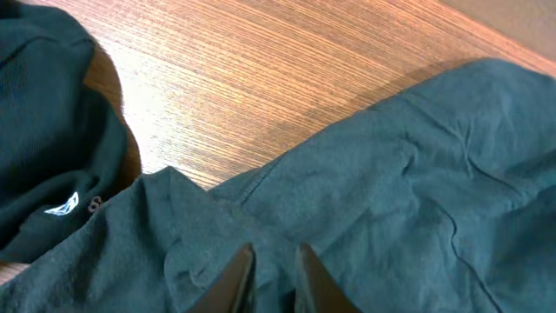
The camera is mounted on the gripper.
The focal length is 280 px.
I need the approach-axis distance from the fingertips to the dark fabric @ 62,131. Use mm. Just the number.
71
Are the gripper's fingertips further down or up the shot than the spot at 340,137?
down
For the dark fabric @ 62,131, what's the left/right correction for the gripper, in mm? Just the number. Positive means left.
+116
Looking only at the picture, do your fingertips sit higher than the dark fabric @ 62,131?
no
